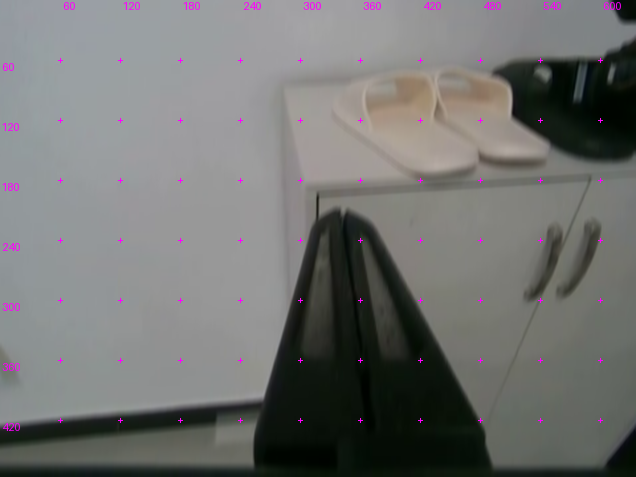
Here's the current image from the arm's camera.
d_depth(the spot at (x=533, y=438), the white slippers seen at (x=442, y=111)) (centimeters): 24.0
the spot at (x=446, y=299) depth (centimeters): 41.8
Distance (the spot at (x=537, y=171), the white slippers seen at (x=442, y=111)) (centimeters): 9.9
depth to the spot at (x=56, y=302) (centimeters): 67.3
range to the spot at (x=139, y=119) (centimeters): 54.4
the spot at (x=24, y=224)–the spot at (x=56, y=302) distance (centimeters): 14.6
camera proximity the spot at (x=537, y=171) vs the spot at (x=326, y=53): spot at (x=537, y=171)
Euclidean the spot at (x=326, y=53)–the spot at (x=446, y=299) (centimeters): 33.4
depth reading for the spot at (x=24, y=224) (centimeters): 59.4
